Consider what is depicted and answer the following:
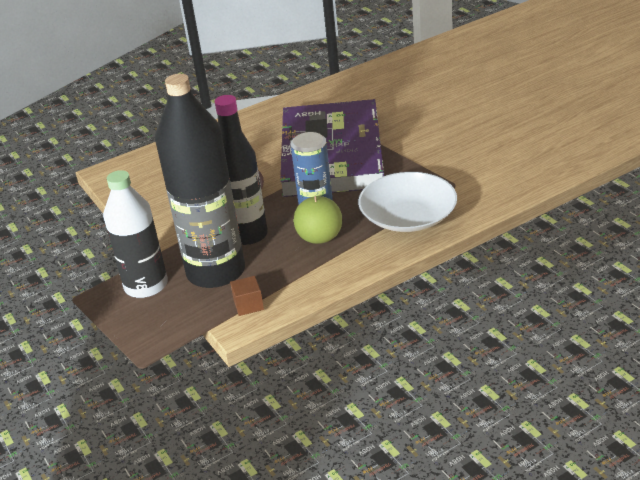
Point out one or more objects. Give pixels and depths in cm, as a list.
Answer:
- bottle [133, 238]: 135.0 cm
- can [311, 166]: 145.2 cm

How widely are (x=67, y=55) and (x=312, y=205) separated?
2.896 m

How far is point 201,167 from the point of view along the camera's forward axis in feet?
4.250

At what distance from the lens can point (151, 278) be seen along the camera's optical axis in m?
1.398

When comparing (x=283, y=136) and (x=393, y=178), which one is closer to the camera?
(x=393, y=178)

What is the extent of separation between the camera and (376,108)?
5.859ft

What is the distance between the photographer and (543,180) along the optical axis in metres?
1.553

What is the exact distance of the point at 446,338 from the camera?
266.0 centimetres

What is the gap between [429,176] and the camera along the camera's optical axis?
5.035ft

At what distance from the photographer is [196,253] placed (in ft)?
4.524

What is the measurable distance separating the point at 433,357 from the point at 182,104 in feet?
4.929

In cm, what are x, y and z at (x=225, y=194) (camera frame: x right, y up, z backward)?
(-12.9, 6.2, -134.4)

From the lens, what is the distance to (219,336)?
133.3 centimetres

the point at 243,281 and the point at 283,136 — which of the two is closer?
the point at 243,281

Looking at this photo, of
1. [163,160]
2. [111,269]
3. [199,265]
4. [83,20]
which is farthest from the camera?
[83,20]

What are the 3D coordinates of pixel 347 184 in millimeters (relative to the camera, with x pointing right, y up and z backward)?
(44, 88, -1570)

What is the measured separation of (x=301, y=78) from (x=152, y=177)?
2343 mm

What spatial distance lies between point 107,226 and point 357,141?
18.81 inches
